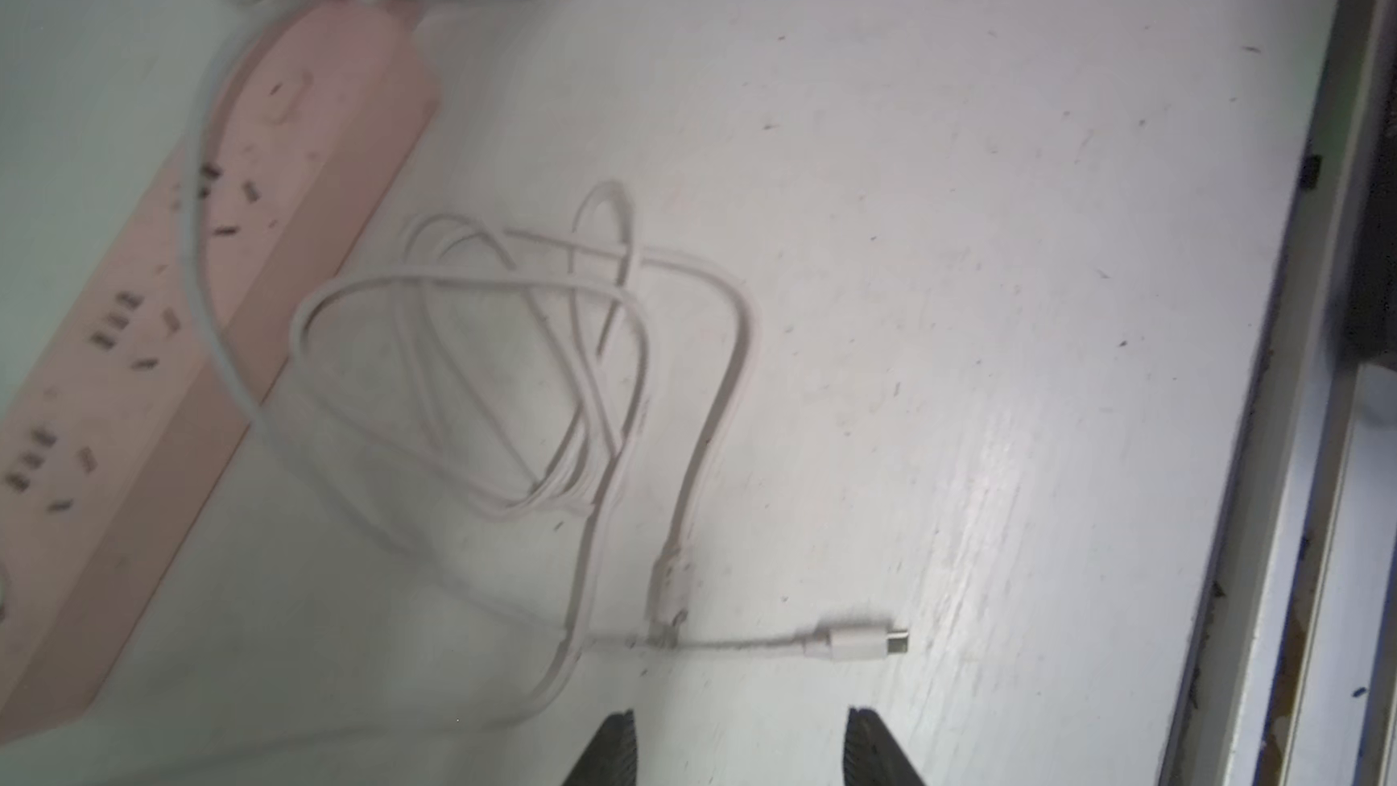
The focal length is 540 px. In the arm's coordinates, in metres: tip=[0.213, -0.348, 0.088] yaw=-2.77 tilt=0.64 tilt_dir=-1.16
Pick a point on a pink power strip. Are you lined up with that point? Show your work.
Pink power strip: pixel (116, 440)
Going straight down, the gripper lands at: (750, 645)
Gap right in the image ≈ -0.176 m
Gap up in the image ≈ 0.057 m
Image right, in the arm's axes = (cos(yaw), sin(yaw)) = (cos(-2.77), sin(-2.77)) = (-0.932, -0.363)
Image up, in the arm's axes = (-sin(yaw), cos(yaw)) = (0.363, -0.932)
Move = gap right · image right + gap up · image up = -0.176 · (-0.932, -0.363) + 0.057 · (0.363, -0.932) = (0.185, 0.011) m
Target = tip + move = (0.213, -0.348) + (0.185, 0.011) = (0.398, -0.337) m
Distance to move = √(0.185² + 0.011²) = 0.185 m
Lined up (within 0.02 m)? 0.185 ≥ 0.02, so no
